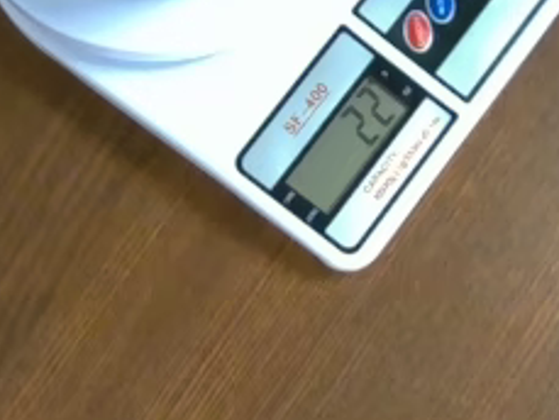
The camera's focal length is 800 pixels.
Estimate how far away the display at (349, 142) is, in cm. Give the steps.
Physical size ≈ 5.1 cm
Endpoints: (307, 196), (390, 91)
Size in pixels = √((390 − 307)² + (196 − 91)²) = 134 px
Depth = focal length × physical size ÷ size in pixels = 800 × 5.1 ÷ 134 = 30.4 cm
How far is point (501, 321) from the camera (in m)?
0.304
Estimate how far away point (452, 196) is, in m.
0.311
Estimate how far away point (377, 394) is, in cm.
30.1
